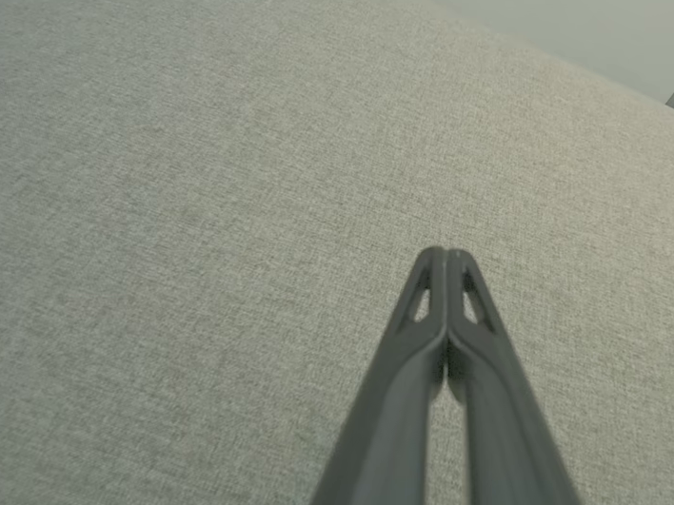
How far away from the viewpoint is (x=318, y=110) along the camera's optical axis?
25.1 cm

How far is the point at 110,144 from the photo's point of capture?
218 mm

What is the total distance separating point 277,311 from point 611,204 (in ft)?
0.638

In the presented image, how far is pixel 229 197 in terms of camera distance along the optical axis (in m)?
0.208

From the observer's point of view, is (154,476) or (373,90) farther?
(373,90)

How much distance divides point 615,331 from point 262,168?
0.177m

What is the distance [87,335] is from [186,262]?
3.9 centimetres

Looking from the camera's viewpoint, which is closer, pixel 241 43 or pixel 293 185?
pixel 293 185

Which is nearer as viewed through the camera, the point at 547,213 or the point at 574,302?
the point at 574,302

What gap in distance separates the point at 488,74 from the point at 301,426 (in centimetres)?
26.8

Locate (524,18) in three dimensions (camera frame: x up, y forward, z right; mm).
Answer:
(342, 621, 267)

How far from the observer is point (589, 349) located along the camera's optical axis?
18.4cm

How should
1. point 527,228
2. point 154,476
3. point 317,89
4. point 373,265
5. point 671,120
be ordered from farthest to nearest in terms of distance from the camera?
point 671,120
point 317,89
point 527,228
point 373,265
point 154,476

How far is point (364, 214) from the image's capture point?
0.211 meters

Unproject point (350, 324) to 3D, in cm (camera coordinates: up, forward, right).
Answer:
(-2.7, 18.0, 0.6)

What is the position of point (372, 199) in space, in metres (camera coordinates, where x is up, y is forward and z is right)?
(0.025, 0.217, 0.017)

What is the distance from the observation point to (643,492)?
15.4cm

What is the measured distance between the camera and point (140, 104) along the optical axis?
0.236 metres

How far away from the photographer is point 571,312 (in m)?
0.193

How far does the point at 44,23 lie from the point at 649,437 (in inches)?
14.15

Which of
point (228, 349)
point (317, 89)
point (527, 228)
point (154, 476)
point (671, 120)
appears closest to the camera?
point (154, 476)

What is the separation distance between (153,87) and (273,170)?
8.0 centimetres

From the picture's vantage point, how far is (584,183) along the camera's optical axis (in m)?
0.249
